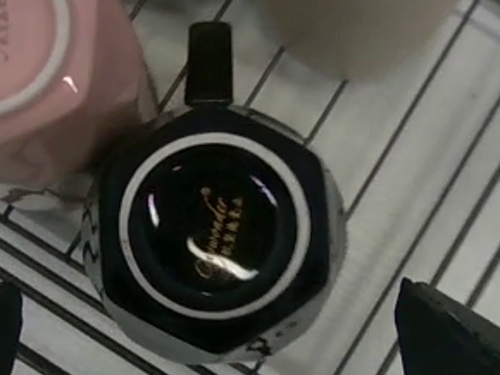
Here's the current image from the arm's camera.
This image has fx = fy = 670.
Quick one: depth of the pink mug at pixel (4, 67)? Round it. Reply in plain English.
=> Somewhere near 6 inches.
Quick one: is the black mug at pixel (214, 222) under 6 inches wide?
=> yes
